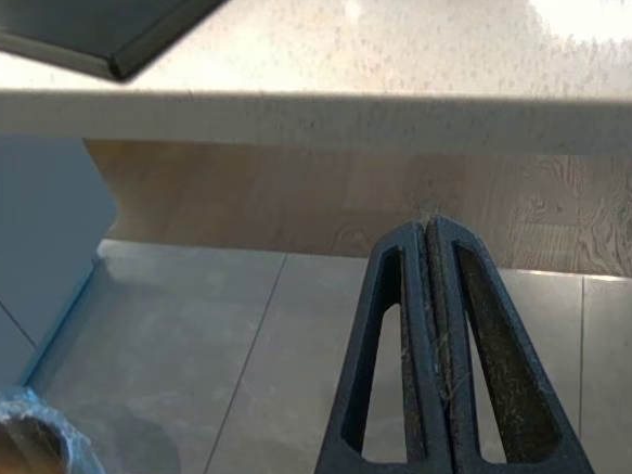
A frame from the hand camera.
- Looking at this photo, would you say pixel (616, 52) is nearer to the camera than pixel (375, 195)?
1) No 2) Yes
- 2
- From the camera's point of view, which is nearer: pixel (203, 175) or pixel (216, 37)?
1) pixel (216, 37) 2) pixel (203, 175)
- 1
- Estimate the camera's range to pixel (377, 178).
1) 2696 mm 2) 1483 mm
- 2
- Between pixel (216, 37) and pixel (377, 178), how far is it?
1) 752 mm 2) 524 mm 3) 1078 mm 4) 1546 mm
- 3
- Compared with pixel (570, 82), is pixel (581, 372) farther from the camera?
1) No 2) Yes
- 2
